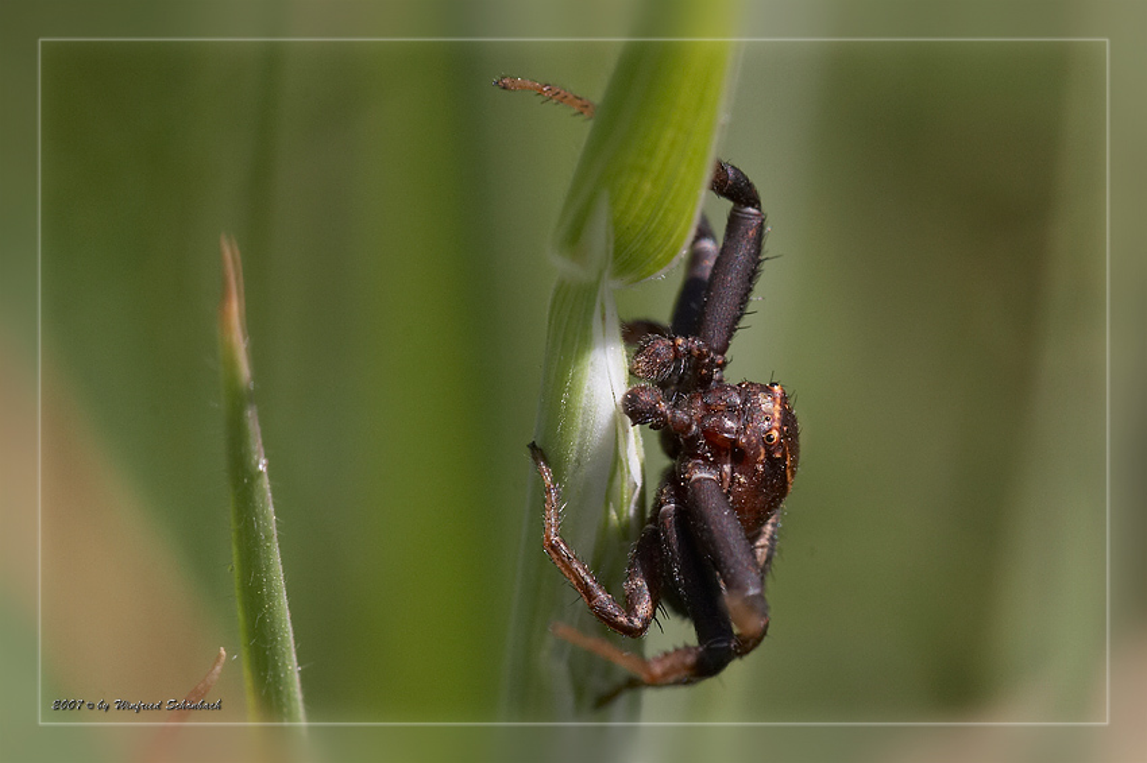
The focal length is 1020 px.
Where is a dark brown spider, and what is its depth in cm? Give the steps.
Location: (706, 467)
Endpoints: (679, 682), (717, 165)
Size in pixels = sqrt((717 - 679)**2 + (682 - 165)**2) = 518 px
Actual size ~ 1.2 cm
Distance = focal length * actual size / size in pixels = 1020 * 1.2 / 518 = 2.4 cm
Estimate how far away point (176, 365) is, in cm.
2.3
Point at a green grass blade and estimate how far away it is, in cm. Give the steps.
Location: (591, 357)
Endpoints: (543, 713), (672, 7)
Size in pixels = sqrt((672 - 543)**2 + (713 - 7)**2) = 718 px
Actual size ~ 1.3 cm
Distance = focal length * actual size / size in pixels = 1020 * 1.3 / 718 = 1.8 cm
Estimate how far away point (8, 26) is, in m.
0.02
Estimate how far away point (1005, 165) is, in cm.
3.2
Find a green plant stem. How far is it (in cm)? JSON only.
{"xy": [255, 525], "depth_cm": 1.7}
